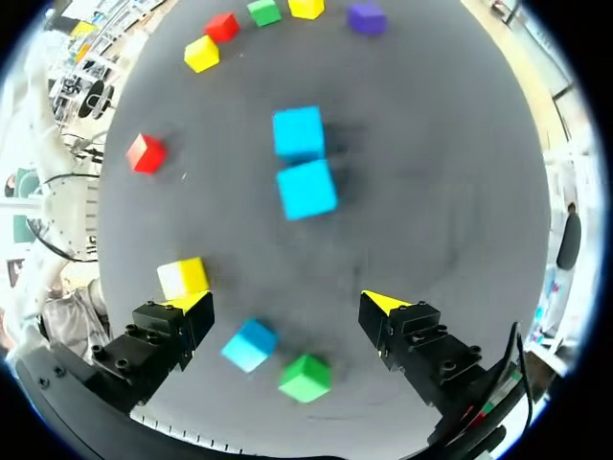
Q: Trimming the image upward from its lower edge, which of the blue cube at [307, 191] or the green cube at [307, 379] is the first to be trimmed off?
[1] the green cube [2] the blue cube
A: [1] the green cube
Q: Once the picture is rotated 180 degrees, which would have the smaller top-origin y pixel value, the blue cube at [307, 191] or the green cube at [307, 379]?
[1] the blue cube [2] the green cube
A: [2] the green cube
